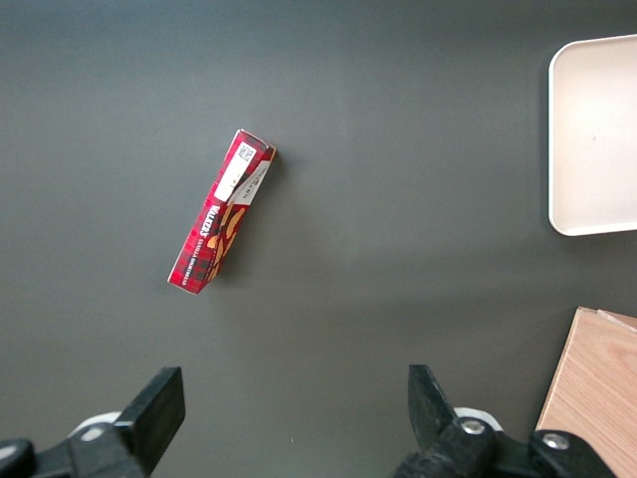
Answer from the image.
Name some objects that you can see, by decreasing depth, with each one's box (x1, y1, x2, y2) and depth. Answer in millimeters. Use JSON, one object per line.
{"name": "white plastic tray", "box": [548, 35, 637, 236], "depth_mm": 542}
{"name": "red Walkers cookie box", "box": [168, 129, 276, 294], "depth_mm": 452}

